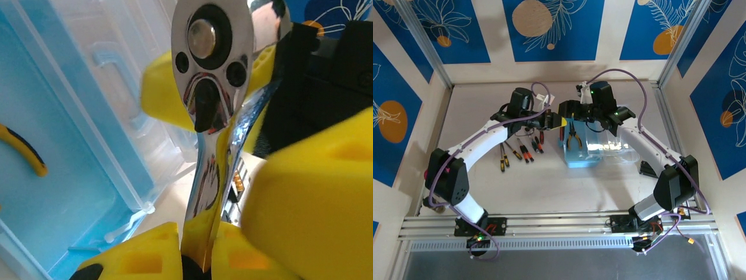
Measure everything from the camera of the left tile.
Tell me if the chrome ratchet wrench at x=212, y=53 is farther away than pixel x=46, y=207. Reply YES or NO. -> NO
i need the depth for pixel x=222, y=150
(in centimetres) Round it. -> Roughly 6 centimetres
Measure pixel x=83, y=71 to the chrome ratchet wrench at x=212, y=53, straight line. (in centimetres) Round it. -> Roughly 25 centimetres
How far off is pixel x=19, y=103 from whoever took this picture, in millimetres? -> Roughly 272 millimetres
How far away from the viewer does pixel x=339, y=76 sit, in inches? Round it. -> Roughly 4 inches
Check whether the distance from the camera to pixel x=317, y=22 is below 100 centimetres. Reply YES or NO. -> YES
